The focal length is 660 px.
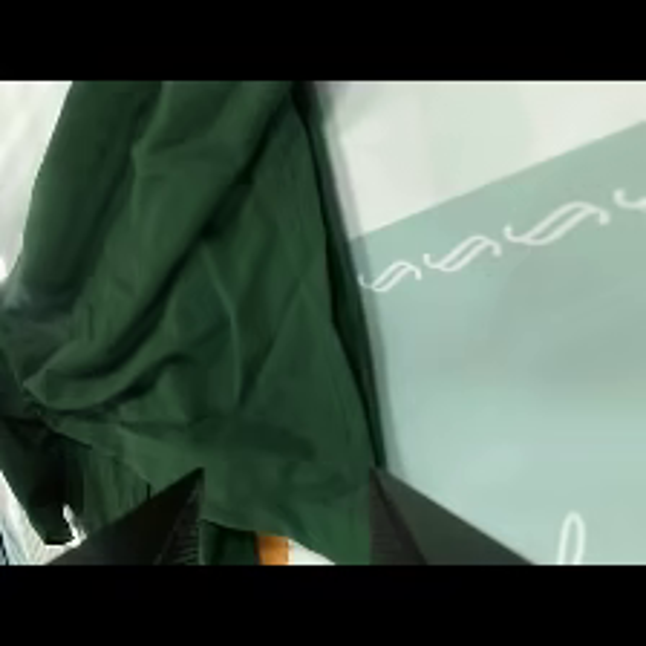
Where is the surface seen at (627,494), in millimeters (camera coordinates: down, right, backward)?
(40, 103, -197)

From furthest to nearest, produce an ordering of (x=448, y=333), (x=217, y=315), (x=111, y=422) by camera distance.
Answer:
(x=111, y=422)
(x=217, y=315)
(x=448, y=333)

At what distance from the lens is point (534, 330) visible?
212mm

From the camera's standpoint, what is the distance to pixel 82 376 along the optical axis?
488 mm

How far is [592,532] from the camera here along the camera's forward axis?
0.21 metres

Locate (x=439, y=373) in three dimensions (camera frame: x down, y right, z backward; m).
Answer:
(0.005, 0.060, -0.247)

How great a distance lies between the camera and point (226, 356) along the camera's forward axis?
1.184 feet

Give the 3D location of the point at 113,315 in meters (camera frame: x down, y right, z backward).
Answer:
(-0.028, -0.109, -0.432)

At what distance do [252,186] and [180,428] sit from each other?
15.9 cm

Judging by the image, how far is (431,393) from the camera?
0.25m

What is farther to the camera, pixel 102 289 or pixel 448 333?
pixel 102 289

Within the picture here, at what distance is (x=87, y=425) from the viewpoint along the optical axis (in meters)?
0.52

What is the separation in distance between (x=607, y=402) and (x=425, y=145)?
0.353ft

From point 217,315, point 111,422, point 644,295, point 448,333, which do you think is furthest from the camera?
point 111,422

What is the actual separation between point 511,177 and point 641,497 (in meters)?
0.10

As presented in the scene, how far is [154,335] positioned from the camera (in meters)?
0.41

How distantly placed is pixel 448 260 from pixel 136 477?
321mm

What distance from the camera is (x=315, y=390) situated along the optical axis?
12.12 inches

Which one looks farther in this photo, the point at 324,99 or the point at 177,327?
the point at 177,327

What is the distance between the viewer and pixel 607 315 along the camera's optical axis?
193mm

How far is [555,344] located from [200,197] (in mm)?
194

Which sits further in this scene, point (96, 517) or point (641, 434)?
point (96, 517)

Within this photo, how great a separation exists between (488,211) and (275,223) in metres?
0.12
